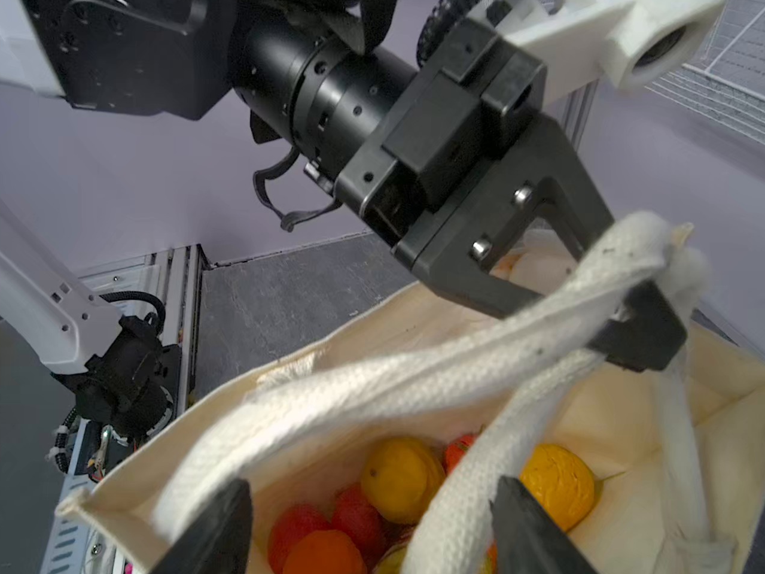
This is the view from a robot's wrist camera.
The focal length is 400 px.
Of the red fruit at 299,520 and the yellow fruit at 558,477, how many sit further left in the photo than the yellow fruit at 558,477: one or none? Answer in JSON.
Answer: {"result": "one"}
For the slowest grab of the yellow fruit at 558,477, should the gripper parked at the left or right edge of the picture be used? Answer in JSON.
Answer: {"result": "left"}
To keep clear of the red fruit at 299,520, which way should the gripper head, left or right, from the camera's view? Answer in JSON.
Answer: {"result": "right"}
